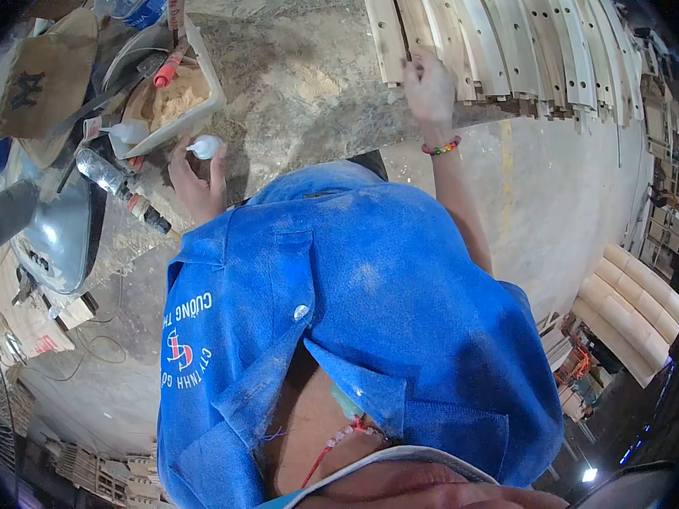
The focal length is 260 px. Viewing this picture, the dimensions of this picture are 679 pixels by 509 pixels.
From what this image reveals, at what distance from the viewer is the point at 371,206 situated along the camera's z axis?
7.07 inches

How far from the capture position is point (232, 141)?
33.9 cm

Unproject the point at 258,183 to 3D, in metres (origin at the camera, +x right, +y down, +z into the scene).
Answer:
(-0.121, -0.108, 0.370)

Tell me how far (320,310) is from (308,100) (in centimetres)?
32.0

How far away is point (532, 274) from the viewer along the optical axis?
6.658ft

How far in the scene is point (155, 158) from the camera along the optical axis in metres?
0.312

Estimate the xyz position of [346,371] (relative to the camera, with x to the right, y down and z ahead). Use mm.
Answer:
(4, 62, 127)

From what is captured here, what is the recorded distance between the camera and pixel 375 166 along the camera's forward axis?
50.5cm

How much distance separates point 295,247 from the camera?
173 millimetres

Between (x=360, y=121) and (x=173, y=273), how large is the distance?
13.12 inches

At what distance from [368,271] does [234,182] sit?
29.5 cm

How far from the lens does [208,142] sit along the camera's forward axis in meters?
0.282

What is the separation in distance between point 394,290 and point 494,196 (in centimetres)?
183.2

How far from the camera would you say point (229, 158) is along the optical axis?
349 millimetres

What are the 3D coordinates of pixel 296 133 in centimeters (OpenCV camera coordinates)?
(-6.3, -18.0, 35.4)

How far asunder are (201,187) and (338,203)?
0.744ft

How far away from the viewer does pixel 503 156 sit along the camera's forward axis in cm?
144.7
